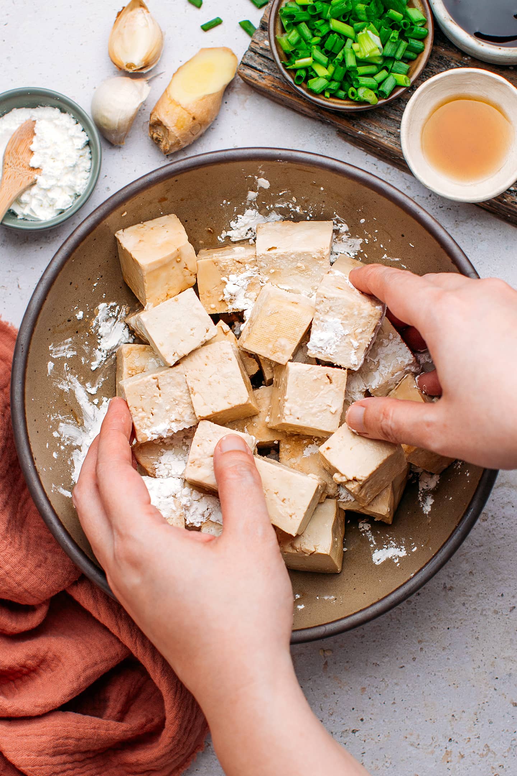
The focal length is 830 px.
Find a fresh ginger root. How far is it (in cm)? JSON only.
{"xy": [191, 98], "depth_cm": 49.6}
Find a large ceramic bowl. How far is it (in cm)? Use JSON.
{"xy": [205, 218], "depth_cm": 49.2}
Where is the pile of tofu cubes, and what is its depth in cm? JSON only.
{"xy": [264, 376], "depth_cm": 48.9}
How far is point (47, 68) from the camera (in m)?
0.52
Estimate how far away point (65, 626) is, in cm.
49.3
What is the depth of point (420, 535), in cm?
46.4
